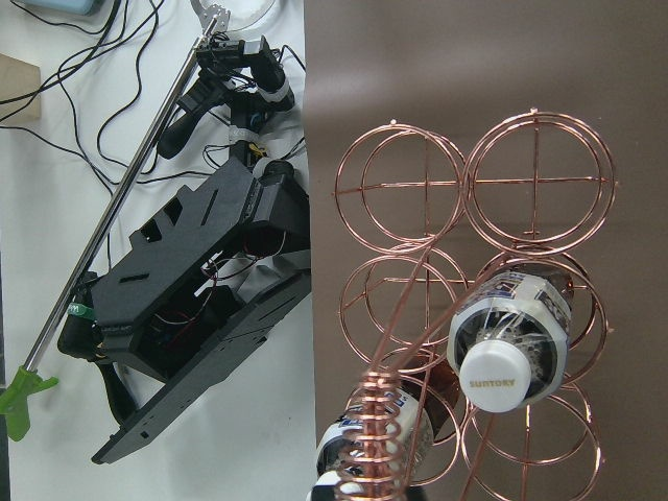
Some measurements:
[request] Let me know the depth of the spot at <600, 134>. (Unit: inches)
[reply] 16.7
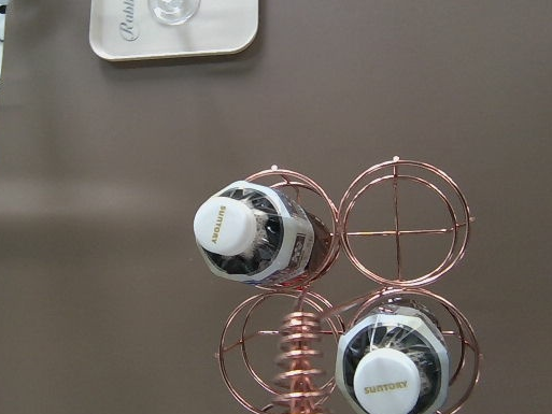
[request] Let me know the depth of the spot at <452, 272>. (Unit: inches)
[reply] 21.8
